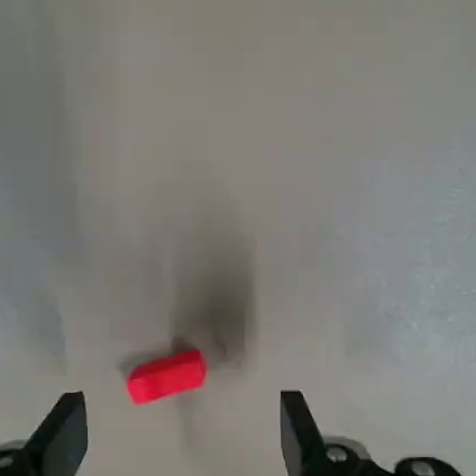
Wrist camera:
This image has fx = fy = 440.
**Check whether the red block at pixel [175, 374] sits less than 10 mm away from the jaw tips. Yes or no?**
no

